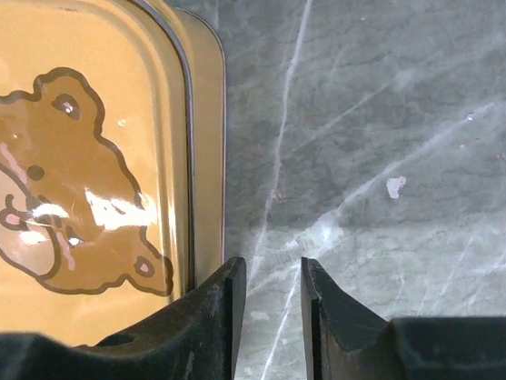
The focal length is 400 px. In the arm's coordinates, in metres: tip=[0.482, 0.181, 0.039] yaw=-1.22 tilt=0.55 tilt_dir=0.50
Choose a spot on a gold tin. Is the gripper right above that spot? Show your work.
Gold tin: at (59, 111)
Spot straight below the gripper: (279, 239)
Error right in the image ≈ -0.045 m
Error up in the image ≈ 0.059 m
Image right, in the arm's axes = (cos(yaw), sin(yaw)) = (cos(-1.22), sin(-1.22)) = (0.344, -0.939)
Image up, in the arm's axes = (-sin(yaw), cos(yaw)) = (0.939, 0.344)
Move = error right × image right + error up × image up = -0.045 × (0.344, -0.939) + 0.059 × (0.939, 0.344) = (0.040, 0.063) m
New position = tip + move = (0.482, 0.181) + (0.040, 0.063) = (0.522, 0.244) m
Length of the move = √(0.040² + 0.063²) = 0.075 m
Lined up (within 0.02 m)? 0.075 ≥ 0.02, so no
